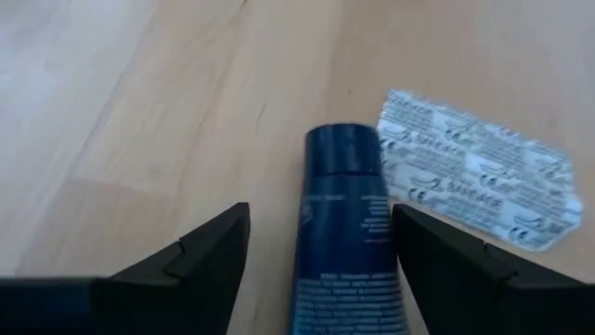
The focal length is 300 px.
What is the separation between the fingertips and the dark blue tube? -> about 3 centimetres
